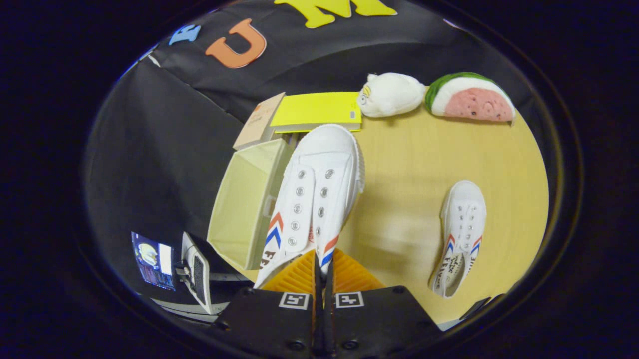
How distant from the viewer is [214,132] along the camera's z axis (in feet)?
2.376

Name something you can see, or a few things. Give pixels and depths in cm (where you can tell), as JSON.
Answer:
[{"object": "bench", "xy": [410, 165], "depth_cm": 31.3}, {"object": "held shoe", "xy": [315, 199]}, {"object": "open storage box", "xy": [246, 204], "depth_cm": 40.8}, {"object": "screen", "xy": [152, 260]}, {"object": "yellow lid", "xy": [315, 109], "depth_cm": 42.0}]

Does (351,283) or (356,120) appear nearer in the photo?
(351,283)

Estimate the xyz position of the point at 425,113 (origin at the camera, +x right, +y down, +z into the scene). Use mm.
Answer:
(293, -232, 352)

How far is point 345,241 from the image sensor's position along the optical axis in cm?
29.5

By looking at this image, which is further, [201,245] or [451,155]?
[201,245]

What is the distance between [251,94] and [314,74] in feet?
1.113

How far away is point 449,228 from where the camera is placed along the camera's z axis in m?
0.200

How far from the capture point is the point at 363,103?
36.2cm

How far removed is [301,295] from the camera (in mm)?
61

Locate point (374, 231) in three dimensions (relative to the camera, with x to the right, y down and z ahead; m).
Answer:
(0.094, 0.104, 0.282)

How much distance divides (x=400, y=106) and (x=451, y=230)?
1.039 feet

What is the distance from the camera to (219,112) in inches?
27.40

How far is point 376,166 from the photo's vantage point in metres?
0.350

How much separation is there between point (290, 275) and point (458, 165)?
0.375m

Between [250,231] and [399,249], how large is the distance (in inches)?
14.86

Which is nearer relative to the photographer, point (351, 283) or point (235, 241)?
point (351, 283)

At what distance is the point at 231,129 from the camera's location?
2.615 feet
